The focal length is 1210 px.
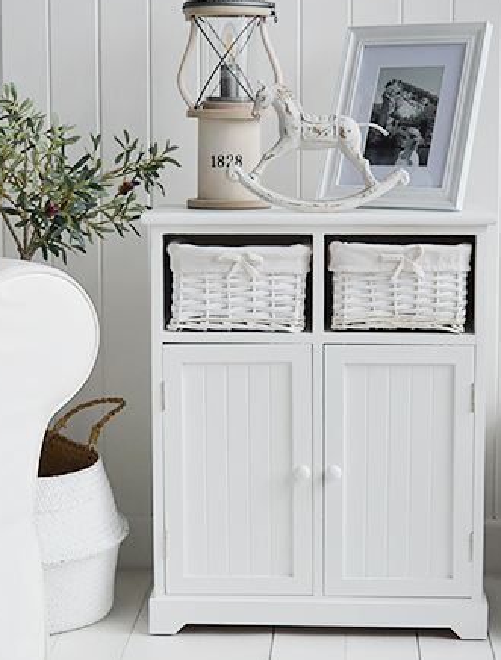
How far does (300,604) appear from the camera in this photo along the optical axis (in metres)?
2.21

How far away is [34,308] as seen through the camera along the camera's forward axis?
5.64 feet

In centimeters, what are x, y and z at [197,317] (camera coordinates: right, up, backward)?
(-9, 2, -216)

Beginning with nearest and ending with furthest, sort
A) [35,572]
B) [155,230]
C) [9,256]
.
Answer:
[35,572] → [155,230] → [9,256]

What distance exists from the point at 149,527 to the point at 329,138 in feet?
3.11

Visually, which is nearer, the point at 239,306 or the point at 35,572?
the point at 35,572

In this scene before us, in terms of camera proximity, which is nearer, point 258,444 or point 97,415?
point 258,444

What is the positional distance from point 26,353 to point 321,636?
85 centimetres

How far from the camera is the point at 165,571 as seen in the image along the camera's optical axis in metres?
2.23

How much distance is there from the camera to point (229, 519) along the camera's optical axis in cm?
221

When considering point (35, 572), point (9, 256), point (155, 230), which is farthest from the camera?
point (9, 256)

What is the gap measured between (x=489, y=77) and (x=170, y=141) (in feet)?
2.20

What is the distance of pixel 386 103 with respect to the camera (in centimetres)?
229

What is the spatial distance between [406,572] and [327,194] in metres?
0.71

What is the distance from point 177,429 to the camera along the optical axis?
2.18 m

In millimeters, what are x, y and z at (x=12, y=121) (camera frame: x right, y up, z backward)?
(-439, 383, -2209)

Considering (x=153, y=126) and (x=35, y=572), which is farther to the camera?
(x=153, y=126)

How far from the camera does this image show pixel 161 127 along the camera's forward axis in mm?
2481

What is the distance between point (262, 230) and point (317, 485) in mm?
460

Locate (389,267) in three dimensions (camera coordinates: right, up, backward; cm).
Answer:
(24, 11, -210)

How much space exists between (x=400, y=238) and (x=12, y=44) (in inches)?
36.3

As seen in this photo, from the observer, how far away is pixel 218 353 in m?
2.16

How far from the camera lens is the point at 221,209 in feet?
7.20
